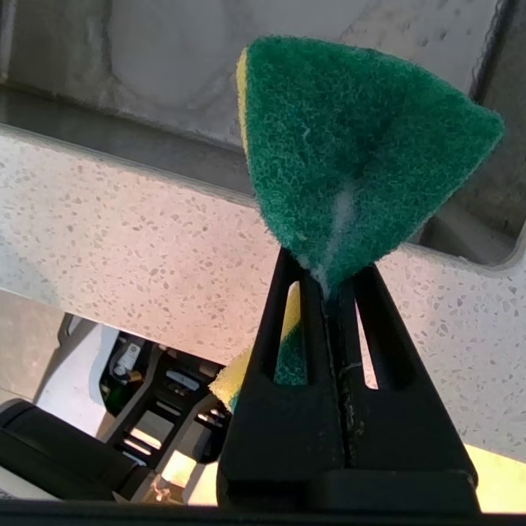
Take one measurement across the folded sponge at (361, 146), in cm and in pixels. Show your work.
True size ≈ 5.1 cm
Edge pixels: (268, 36), (425, 222)
Size in the image = √((425 − 268)² + (222 − 36)²) = 243 px
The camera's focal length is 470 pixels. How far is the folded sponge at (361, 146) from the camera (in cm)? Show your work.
Distance = focal length × true size / size in the image = 470 × 5.1 / 243 = 9.9 cm
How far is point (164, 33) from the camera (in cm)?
46.0
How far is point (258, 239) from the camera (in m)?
0.27
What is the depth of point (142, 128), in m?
0.47
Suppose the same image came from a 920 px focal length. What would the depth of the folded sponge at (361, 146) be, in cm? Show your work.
Distance = focal length × true size / size in the image = 920 × 5.1 / 243 = 19.3 cm
